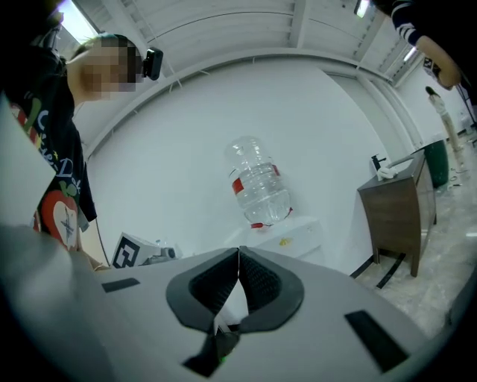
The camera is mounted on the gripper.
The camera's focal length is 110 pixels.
The picture puts the bottle at a depth of 0.455 m.
Width-wise, the bottle comes in at 0.214 m.
End to end, the bottle spans about 0.413 m.
